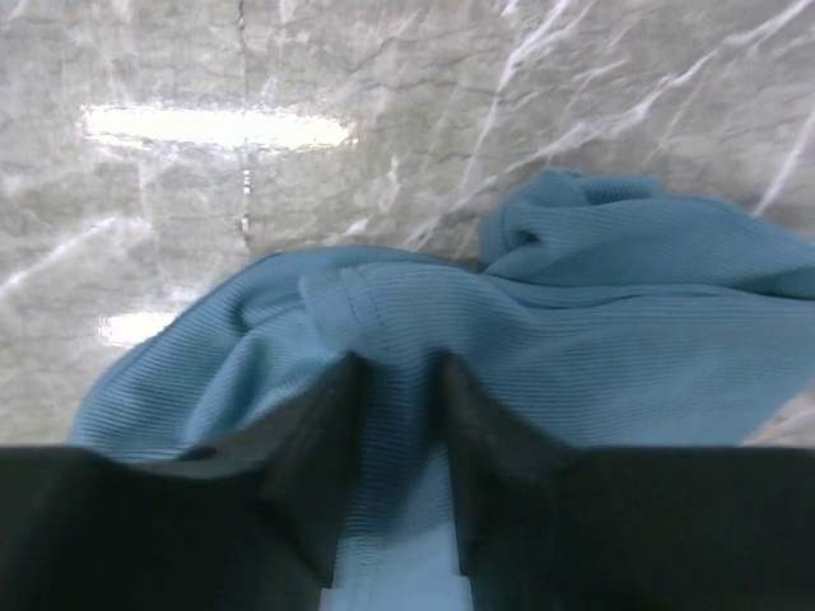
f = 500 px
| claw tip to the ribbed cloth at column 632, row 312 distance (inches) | 2.8 |
